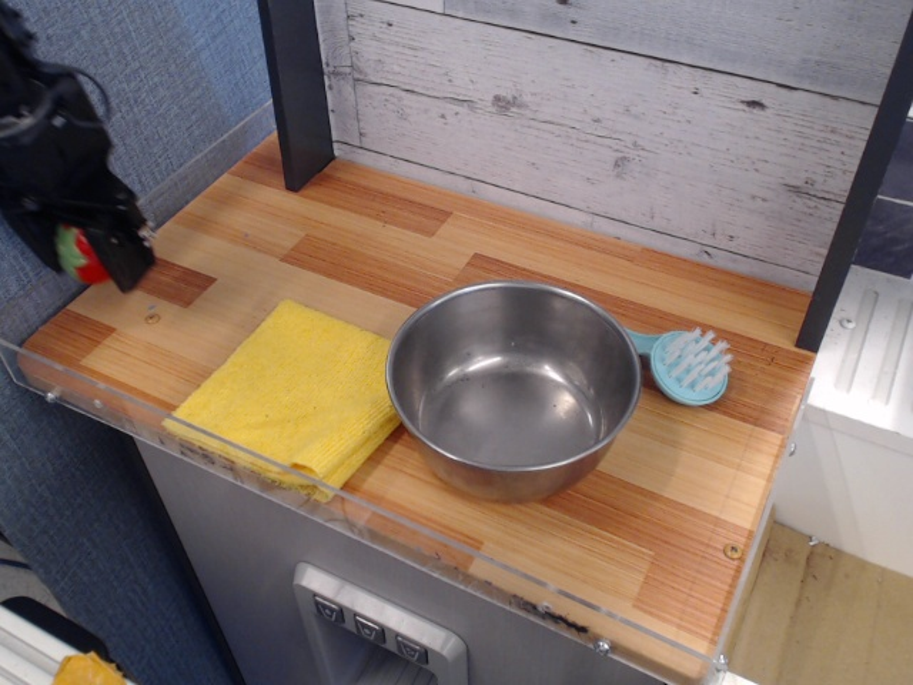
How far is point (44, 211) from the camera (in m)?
0.46
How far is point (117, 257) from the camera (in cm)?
44.3
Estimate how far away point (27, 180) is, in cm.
42.3
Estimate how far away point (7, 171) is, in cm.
42.5
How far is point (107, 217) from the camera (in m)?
0.43
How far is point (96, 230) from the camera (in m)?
0.43
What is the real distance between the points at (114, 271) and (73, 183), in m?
0.05
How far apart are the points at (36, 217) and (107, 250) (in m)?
0.06
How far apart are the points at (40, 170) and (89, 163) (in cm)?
2.9
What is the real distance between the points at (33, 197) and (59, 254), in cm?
6.3
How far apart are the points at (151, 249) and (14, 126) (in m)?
0.10
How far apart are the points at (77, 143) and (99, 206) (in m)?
0.04
